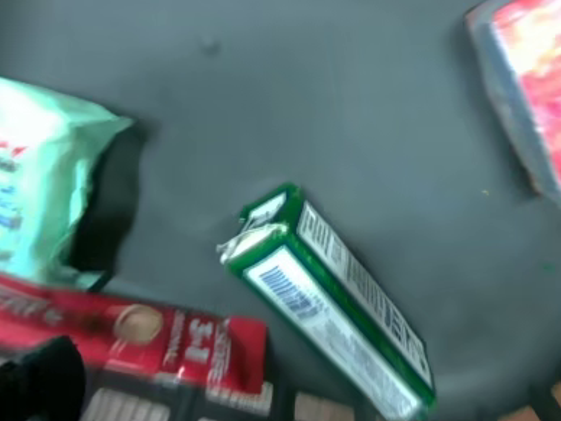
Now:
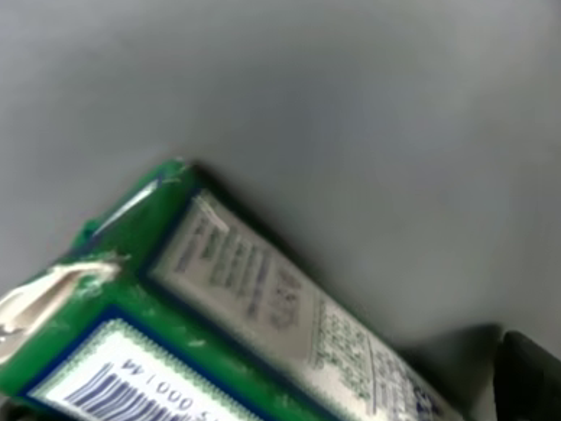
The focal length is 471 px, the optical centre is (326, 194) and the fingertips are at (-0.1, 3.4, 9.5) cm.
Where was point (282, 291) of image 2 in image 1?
[335, 246]
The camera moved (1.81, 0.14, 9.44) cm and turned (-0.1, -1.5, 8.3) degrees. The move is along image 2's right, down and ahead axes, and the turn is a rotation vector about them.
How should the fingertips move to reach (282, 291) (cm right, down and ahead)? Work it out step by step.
Match in image 1: (335, 246)
Lens distortion: small
With the camera's turn undone = (335, 246) rotated by (0.1, 1.5, -8.3) degrees = (355, 242)
Parallax in x = 355 - 282 = 73 px
Pixels from centre = 355 - 326 = 29 px
Depth = (focal length * move right - pixels from centre * move ahead) / parallax = (471 * 1.81 - 29 * 9.44) / 73 = (852.51 - 273.76) / 73 = 578.75 / 73 = 7.9 cm
Right of the camera = (x - centre x) * depth / focal length = (282 - 326) * 7.9 / 471 = -0.7 cm
Down from the camera = (y - centre y) * depth / focal length = (291 - 194) * 7.9 / 471 = 1.6 cm
From the fingertips = (right, down, depth) - fingertips = (-0.7, 1.6, 7.9) - (-0.1, 3.4, 9.5) = (-0.6, -1.8, -1.6) cm
Is that point where the fingertips would close? no
